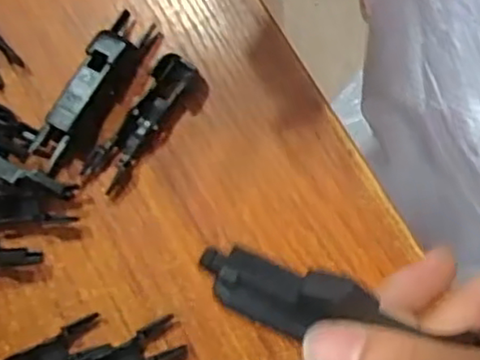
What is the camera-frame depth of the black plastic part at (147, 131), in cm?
23.7
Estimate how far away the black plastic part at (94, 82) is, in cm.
23.6
